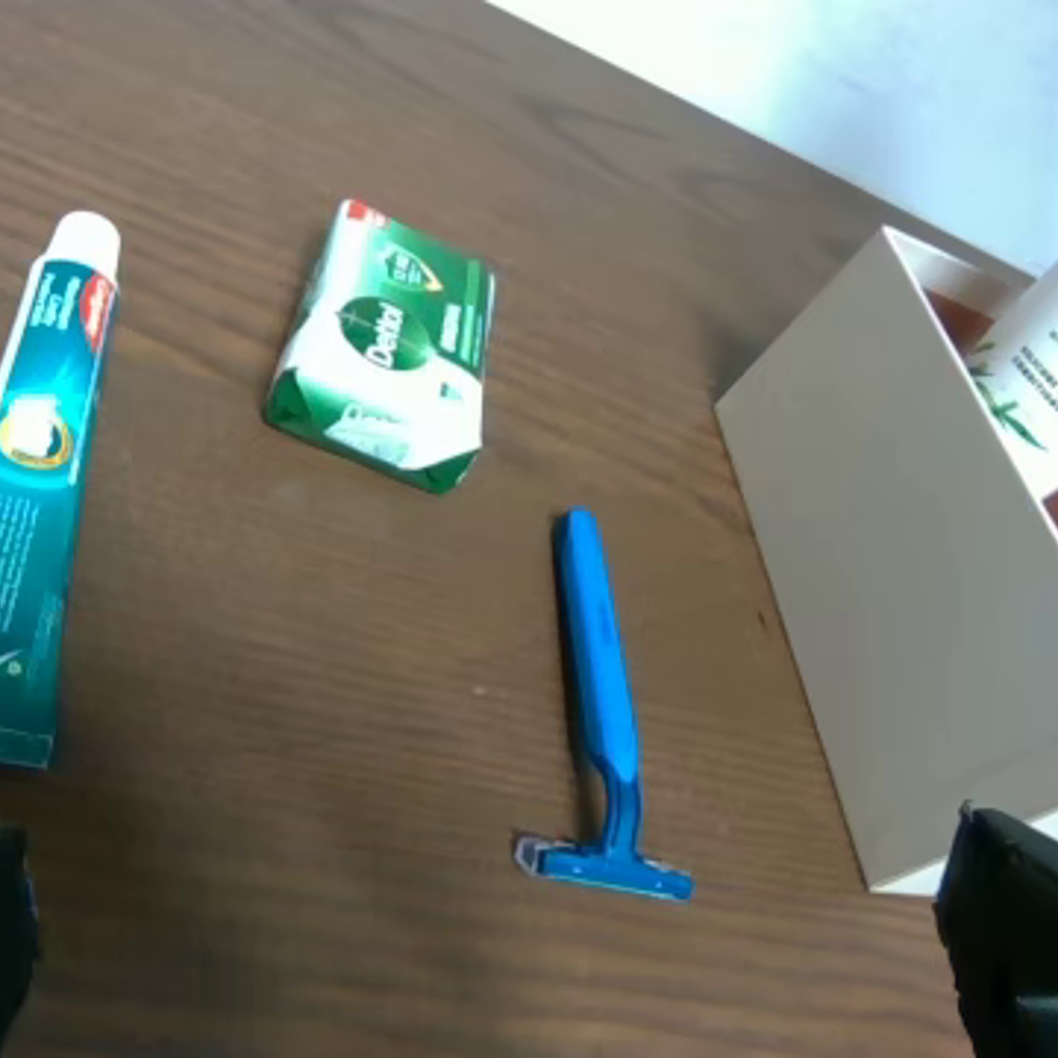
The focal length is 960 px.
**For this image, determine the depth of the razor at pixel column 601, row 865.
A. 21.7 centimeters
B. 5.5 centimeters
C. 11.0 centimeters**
A.

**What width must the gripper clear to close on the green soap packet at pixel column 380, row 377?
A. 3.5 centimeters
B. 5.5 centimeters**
B.

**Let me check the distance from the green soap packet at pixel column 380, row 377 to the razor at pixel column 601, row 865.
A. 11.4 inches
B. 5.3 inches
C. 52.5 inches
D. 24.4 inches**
B.

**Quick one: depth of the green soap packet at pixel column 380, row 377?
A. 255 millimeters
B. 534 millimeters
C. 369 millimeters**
A.

